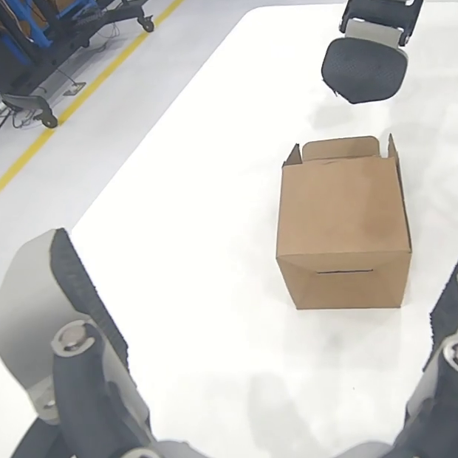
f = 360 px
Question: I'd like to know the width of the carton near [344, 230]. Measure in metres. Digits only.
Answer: 0.082

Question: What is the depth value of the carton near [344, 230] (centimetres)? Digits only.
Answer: 22.4

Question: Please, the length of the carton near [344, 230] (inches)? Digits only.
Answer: 5.4

